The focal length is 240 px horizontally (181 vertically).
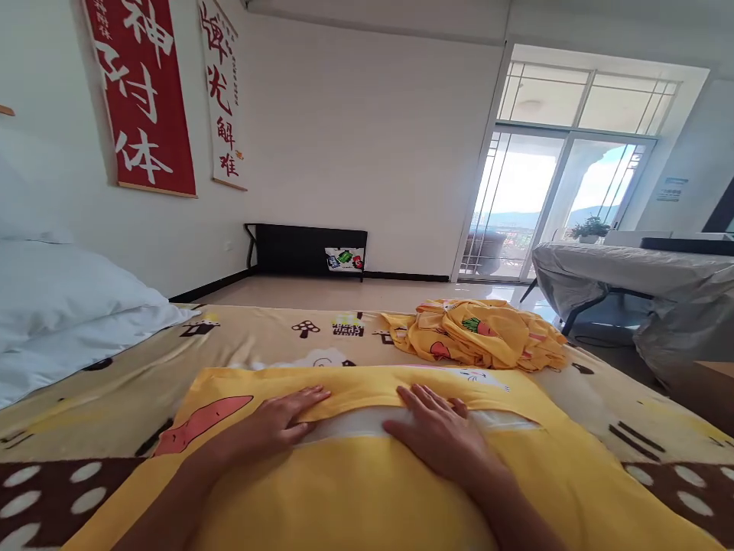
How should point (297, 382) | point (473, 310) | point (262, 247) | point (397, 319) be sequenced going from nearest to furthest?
point (297, 382) → point (473, 310) → point (397, 319) → point (262, 247)

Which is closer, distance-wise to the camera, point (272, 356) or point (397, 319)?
point (272, 356)

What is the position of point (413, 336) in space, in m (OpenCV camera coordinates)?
(0.136, 0.233, 0.687)

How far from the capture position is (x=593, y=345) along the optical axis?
158.5cm

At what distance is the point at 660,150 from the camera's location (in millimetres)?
2520

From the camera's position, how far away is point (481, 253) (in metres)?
2.990

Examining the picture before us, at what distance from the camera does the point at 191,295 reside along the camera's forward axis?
1.838 m

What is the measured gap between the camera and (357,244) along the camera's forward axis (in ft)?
7.989

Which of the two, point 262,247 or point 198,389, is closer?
point 198,389

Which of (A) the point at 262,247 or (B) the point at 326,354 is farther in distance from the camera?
(A) the point at 262,247

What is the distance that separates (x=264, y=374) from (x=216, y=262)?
74.30 inches

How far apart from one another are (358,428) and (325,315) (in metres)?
0.599

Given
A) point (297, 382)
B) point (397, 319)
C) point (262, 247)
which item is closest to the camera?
point (297, 382)

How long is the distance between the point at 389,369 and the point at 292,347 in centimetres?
34.1

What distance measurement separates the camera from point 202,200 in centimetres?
170.9

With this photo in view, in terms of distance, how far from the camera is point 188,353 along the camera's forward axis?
0.609m

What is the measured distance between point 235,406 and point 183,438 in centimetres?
7.1

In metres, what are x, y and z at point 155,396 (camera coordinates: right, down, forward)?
(-0.401, 0.305, 0.470)

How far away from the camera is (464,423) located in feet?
0.963

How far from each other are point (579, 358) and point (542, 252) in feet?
3.543

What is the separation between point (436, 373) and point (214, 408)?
36.9 centimetres

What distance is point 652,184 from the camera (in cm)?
274.0

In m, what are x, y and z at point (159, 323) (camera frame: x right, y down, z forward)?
(-0.613, 0.189, 0.728)
